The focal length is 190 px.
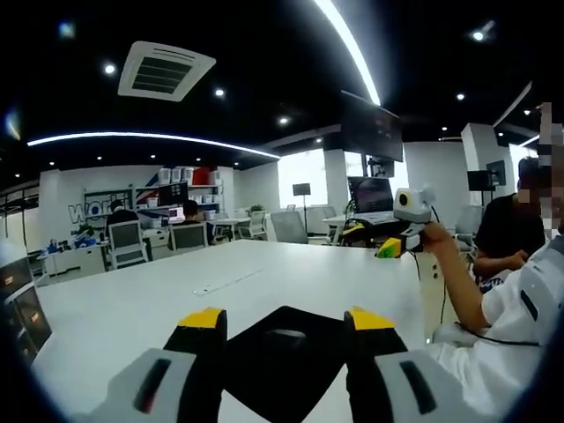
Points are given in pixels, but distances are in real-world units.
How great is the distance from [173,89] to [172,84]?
0.337 ft

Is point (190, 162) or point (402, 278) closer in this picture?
point (402, 278)

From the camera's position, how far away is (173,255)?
186.8 centimetres

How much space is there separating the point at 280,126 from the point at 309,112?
2.803ft

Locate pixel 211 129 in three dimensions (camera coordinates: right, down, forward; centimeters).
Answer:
(-164.2, -211.5, 353.0)

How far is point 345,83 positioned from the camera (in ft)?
7.172

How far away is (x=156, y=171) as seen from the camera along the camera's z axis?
4.062 meters

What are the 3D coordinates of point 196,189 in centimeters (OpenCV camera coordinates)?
(-263.4, -102.4, 496.6)

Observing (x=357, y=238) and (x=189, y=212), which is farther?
(x=189, y=212)

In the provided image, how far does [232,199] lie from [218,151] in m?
1.778

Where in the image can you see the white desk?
(132, 309)

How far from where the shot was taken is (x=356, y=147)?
0.836m

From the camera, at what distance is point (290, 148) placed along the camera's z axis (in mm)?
5430

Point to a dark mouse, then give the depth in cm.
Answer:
(287,337), 26.9 cm

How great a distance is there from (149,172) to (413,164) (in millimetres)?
6777

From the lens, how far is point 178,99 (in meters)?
1.620

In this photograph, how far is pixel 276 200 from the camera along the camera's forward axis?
6090 millimetres

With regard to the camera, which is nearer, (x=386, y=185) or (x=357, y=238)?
(x=357, y=238)

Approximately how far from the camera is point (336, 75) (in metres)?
2.014
